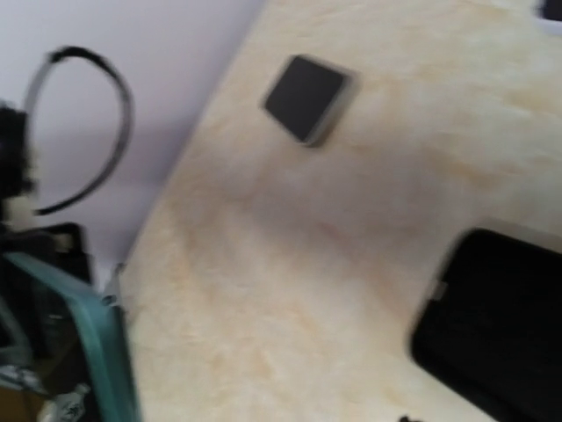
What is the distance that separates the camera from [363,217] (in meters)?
0.303

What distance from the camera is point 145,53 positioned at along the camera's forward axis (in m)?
0.663

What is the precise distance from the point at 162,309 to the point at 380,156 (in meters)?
0.343

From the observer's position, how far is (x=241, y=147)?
0.514 meters

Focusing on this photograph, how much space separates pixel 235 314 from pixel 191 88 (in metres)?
0.447

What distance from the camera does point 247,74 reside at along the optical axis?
59.5 cm

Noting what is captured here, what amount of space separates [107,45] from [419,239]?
578 millimetres

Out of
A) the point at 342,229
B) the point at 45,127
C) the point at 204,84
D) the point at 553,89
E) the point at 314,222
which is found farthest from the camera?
the point at 204,84

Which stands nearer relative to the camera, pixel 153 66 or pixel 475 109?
pixel 475 109

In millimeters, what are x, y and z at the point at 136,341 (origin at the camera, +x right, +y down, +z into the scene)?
(-185, 172, 565)

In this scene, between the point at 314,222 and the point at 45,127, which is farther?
the point at 45,127

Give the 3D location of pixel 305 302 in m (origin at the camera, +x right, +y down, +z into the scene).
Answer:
(0.021, 0.066, 0.320)

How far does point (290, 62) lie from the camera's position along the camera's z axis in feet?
1.561

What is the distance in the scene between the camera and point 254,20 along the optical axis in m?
0.704

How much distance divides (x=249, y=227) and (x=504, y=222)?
0.257 m

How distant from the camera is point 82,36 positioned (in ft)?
2.027

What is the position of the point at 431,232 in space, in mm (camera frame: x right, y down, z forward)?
(89, 12, 250)

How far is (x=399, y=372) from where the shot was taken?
0.232 m

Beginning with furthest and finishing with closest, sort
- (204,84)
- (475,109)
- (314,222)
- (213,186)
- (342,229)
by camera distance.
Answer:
1. (204,84)
2. (213,186)
3. (314,222)
4. (342,229)
5. (475,109)

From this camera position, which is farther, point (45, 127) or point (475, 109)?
point (45, 127)

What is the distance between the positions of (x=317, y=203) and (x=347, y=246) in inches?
2.28

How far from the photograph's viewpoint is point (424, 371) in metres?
0.219

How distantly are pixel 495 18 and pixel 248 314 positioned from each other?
0.963 feet
